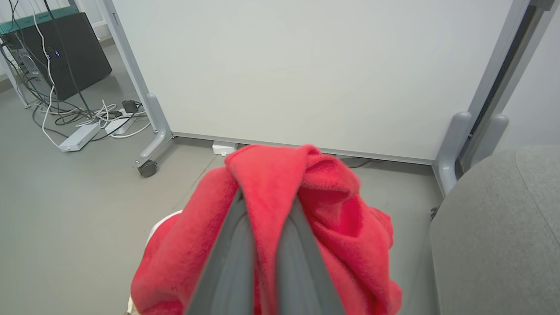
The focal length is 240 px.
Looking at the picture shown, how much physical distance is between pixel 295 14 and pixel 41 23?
165.2 centimetres

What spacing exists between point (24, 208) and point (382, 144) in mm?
1232

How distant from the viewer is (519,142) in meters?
0.59

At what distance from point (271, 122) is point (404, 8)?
44.4 centimetres

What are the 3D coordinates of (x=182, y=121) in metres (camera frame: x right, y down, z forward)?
(-0.365, -0.133, 0.855)

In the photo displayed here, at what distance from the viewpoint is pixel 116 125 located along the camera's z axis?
3.602 feet

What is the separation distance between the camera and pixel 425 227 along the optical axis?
2.026 feet

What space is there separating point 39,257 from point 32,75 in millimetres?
1395

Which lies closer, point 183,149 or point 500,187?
point 500,187

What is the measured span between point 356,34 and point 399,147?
343 mm

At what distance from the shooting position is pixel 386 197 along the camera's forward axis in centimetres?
69.9

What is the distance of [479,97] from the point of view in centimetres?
55.3

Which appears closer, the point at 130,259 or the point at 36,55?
the point at 130,259

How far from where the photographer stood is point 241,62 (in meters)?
0.65

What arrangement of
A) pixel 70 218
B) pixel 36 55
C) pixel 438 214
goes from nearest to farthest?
pixel 438 214 < pixel 70 218 < pixel 36 55

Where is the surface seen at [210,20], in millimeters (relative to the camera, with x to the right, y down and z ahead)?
(-183, -359, 592)

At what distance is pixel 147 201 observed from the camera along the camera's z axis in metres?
0.74

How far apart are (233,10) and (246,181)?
620 mm

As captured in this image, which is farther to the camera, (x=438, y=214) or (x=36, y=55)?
(x=36, y=55)

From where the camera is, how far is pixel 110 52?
222.9 cm

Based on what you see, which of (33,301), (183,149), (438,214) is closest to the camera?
(438,214)

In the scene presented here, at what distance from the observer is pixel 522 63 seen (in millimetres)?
485

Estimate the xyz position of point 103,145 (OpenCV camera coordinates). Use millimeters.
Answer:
(-802, -52, 1005)
